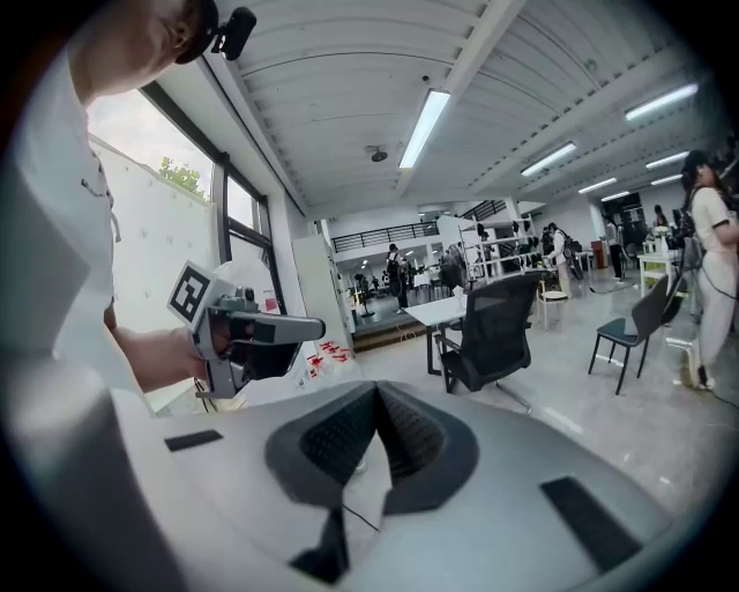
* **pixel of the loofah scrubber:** no loofah scrubber visible
